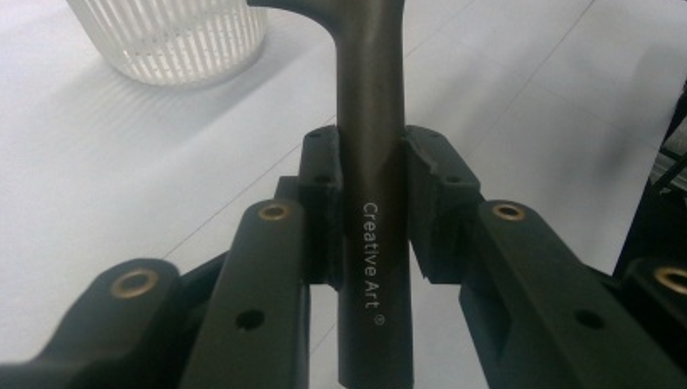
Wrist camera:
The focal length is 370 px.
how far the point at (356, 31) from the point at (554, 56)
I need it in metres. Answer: About 0.308 metres apart.
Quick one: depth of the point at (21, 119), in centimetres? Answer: The camera is 23.7 centimetres from the point at (21, 119).
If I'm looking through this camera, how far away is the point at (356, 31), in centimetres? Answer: I'd estimate 9.4 centimetres.
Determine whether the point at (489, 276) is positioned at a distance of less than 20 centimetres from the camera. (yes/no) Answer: yes
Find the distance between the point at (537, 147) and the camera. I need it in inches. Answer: Estimated at 10.4 inches.
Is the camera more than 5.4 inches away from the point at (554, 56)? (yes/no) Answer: yes
